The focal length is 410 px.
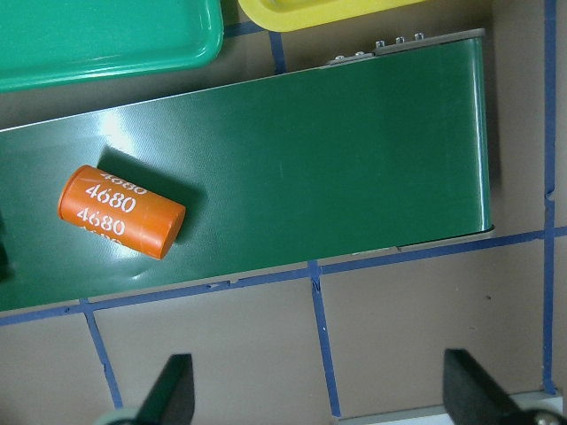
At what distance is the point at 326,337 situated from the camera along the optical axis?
444 millimetres

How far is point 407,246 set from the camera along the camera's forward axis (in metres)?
0.34

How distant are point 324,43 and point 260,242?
181 mm

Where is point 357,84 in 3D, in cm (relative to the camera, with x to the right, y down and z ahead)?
(5.3, -9.4, 30.2)

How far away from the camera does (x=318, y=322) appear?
0.44 metres

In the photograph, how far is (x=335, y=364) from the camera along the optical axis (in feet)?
1.49

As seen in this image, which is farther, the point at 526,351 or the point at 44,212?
the point at 526,351

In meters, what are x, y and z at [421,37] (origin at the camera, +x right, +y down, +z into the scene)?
(0.100, -0.128, 0.301)

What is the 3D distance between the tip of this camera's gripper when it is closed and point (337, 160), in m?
0.19

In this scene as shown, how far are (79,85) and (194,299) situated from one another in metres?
0.23

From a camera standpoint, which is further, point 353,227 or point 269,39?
point 269,39

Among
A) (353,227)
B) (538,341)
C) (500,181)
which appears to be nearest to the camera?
(353,227)

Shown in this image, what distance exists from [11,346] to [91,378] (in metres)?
0.09

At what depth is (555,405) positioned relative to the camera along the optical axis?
46.5 centimetres

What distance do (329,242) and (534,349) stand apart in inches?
11.37

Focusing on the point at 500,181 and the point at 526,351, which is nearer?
the point at 500,181

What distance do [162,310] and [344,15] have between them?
0.33m

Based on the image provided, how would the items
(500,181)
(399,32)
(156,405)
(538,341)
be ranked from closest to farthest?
(156,405), (399,32), (500,181), (538,341)

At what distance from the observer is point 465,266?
41.8 centimetres

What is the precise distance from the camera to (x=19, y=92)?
1.223 feet

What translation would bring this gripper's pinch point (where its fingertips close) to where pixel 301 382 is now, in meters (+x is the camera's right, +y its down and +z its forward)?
(0.007, 0.133, 0.301)

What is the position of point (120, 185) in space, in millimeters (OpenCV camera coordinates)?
(-127, -21, 319)

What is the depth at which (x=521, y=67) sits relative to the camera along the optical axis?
0.36 m

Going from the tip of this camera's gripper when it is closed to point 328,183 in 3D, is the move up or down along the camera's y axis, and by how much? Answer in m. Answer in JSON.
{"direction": "up", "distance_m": 0.080}

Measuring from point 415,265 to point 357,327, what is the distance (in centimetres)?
9.1

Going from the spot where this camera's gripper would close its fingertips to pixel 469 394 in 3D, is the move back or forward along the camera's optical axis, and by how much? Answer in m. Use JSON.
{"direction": "back", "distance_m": 0.036}

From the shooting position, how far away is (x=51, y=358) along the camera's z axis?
1.491ft
